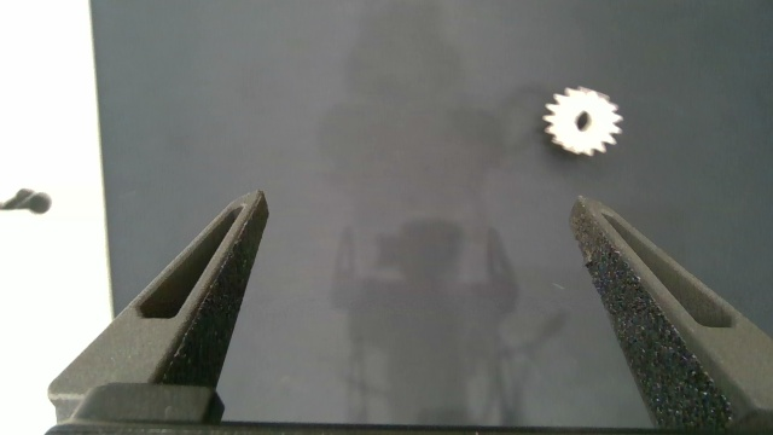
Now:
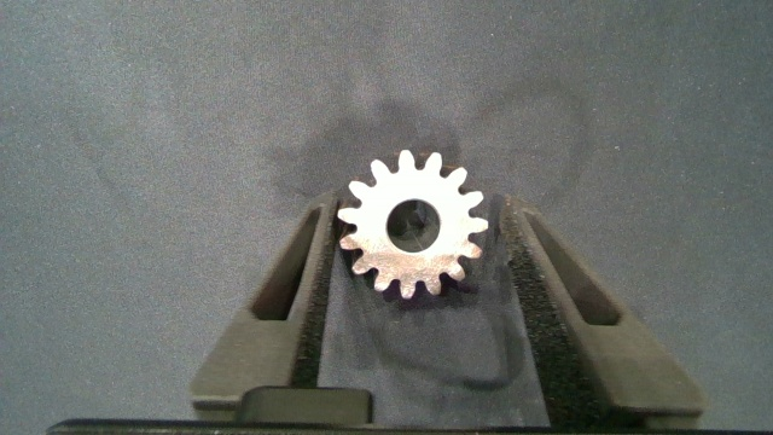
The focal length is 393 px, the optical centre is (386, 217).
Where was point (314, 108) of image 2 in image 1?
[546, 71]
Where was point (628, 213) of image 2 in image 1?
[689, 160]
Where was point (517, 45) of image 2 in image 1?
[649, 66]
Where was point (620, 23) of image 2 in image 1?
[704, 68]
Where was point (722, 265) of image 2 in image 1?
[740, 204]
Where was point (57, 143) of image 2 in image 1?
[431, 58]
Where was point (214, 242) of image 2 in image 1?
[481, 118]
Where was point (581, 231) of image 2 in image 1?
[661, 163]
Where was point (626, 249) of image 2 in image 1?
[684, 179]
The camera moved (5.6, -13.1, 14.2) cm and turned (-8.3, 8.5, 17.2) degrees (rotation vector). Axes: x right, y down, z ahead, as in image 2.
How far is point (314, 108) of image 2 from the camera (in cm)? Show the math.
Match in image 1: (546, 71)
Lens distortion: small
Corrected for the turn = (546, 71) rotated by (8.3, -8.5, -17.2) degrees = (432, -24)
Disparity in y = -24 - 108 = -132 px
Pixels from centre = -24 - 217 = -241 px
Depth = (focal length * move down - pixels from centre * move ahead) / disparity = (393 * (-13.1) - (-241) * 14.2) / (-132) = (-5148.3 - (-3422.2)) / (-132) = -1726.1 / (-132) = 13.1 cm
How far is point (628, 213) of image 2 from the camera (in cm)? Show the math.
Match in image 1: (689, 160)
Lens distortion: small
Corrected for the turn = (689, 160) rotated by (8.3, -8.5, -17.2) degrees = (581, 33)
Disparity in y = 33 - 213 = -180 px
Pixels from centre = 33 - 217 = -184 px
Depth = (focal length * move down - pixels from centre * move ahead) / disparity = (393 * (-13.1) - (-184) * 14.2) / (-180) = (-5148.3 - (-2612.8)) / (-180) = -2535.5 / (-180) = 14.1 cm
